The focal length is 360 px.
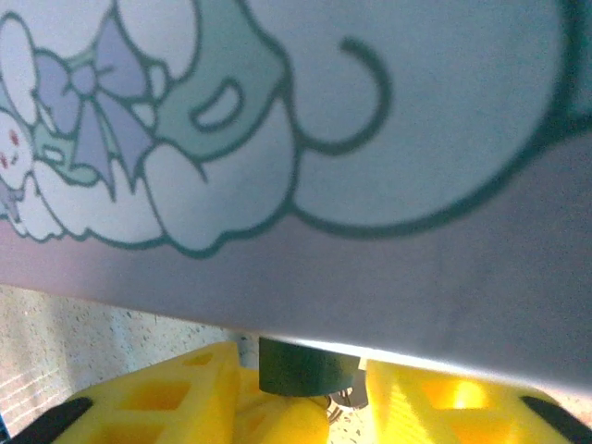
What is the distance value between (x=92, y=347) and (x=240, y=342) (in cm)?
14.6

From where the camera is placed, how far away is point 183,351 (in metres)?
0.181

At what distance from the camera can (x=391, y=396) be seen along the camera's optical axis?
72 mm

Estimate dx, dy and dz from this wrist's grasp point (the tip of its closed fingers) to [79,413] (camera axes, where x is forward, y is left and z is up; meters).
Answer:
(-0.033, 0.038, 0.003)

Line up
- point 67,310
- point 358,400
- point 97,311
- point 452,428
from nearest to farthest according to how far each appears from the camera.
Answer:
point 452,428 < point 358,400 < point 97,311 < point 67,310

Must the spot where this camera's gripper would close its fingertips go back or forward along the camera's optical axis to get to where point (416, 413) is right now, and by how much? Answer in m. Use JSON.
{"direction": "back", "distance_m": 0.034}

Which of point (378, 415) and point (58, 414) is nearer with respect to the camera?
point (58, 414)

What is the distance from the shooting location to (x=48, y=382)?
310mm

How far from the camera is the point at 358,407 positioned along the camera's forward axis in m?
0.128

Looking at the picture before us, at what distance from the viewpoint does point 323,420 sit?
9.8 centimetres

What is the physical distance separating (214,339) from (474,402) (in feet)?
0.395

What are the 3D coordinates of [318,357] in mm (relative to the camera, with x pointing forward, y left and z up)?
(90, -5, -33)

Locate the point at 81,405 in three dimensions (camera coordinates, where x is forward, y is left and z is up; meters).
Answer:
(0.062, 0.037, -0.031)

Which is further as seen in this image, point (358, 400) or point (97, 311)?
point (97, 311)

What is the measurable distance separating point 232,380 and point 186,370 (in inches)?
0.63

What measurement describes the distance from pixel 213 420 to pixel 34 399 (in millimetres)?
388

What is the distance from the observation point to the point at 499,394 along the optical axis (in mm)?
64

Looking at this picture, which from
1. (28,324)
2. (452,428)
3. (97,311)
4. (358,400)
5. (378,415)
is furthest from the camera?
(28,324)

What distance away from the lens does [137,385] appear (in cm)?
7.0

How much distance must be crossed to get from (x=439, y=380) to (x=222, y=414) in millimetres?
46

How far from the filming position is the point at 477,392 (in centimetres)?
6.8

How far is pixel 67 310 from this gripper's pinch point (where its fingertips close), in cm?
22.1

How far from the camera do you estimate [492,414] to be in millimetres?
58

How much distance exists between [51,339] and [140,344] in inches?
5.07

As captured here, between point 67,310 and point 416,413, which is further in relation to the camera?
point 67,310

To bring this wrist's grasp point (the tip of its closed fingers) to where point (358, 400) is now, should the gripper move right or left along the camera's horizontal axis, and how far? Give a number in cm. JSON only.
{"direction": "right", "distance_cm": 2.0}

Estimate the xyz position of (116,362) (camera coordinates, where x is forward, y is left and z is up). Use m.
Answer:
(0.226, 0.114, -0.086)
